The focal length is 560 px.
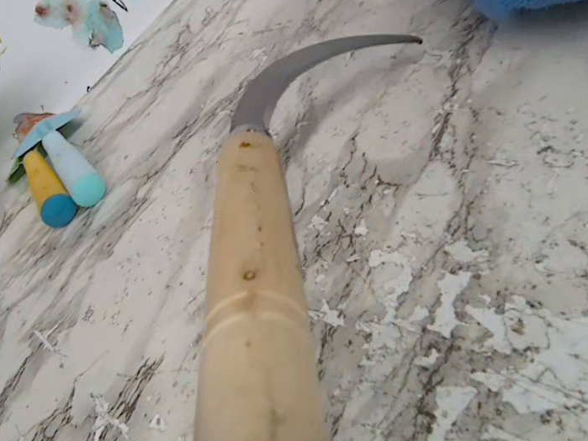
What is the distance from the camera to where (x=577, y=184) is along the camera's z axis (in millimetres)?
234

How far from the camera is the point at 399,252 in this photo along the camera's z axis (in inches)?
9.93

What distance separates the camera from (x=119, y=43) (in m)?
0.591

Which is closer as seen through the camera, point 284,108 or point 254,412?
point 254,412

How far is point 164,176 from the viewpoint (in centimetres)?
37.3

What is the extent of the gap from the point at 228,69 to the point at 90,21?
0.776 feet

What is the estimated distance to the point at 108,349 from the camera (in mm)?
298

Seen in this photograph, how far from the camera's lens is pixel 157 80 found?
0.472m

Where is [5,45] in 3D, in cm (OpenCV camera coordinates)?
(-28.4, -16.0, 51.6)

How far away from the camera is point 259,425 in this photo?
0.282 ft

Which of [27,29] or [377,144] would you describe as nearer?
[377,144]

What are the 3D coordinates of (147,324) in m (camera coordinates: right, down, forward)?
(-0.078, 0.050, 0.297)

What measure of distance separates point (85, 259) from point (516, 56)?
274 millimetres

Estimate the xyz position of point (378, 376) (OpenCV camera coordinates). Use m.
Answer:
(0.030, 0.053, 0.224)

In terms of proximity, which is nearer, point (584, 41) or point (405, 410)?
point (405, 410)

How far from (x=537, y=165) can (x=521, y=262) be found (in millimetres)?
46

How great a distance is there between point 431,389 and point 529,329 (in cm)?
3.9

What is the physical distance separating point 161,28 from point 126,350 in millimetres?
351

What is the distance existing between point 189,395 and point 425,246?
0.120m

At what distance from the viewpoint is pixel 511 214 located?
0.785ft

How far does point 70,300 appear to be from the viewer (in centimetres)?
33.9

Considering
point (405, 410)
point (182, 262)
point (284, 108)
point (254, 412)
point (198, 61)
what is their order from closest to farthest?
point (254, 412)
point (405, 410)
point (182, 262)
point (284, 108)
point (198, 61)

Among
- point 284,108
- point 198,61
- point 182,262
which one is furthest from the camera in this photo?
point 198,61
